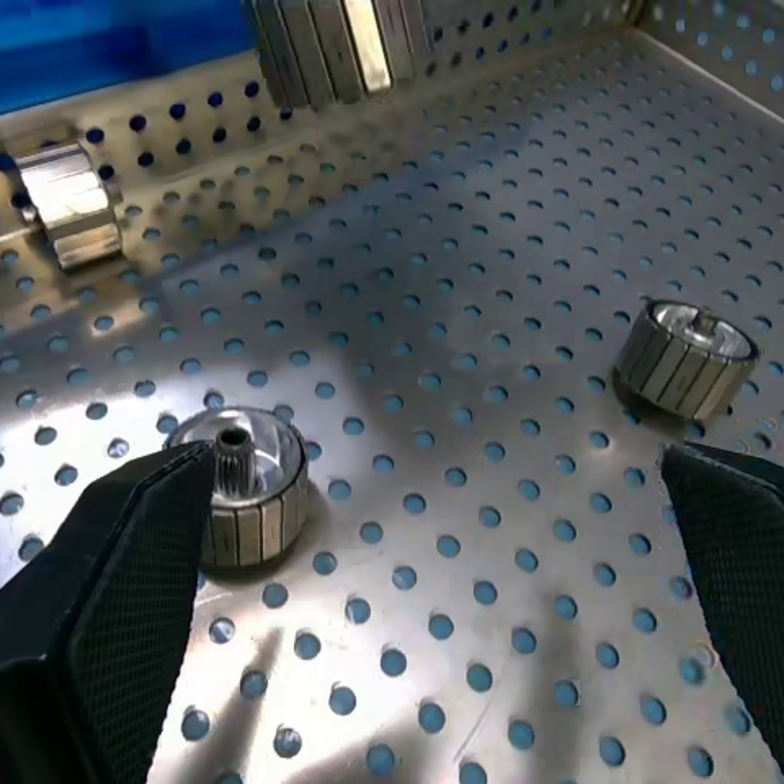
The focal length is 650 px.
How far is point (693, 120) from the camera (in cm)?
30.3
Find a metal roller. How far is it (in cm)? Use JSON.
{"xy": [685, 358], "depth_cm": 18.5}
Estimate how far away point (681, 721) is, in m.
0.155
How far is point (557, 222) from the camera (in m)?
0.254
